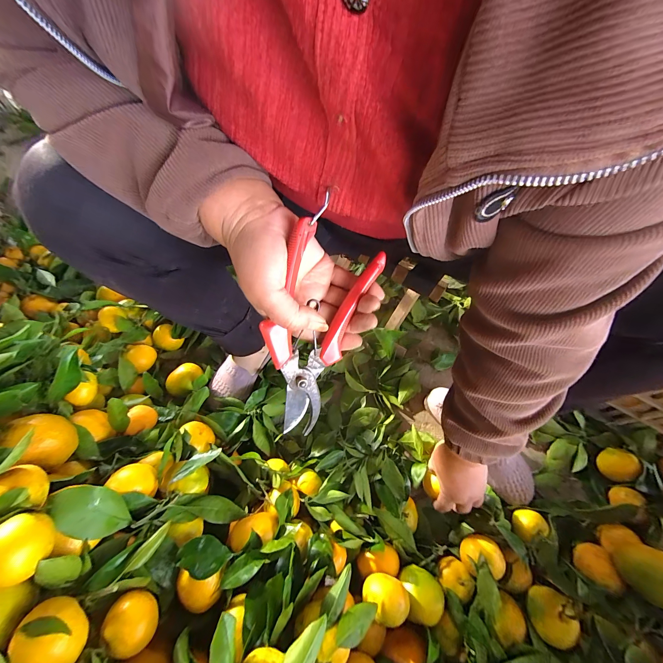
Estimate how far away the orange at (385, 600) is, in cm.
39.3
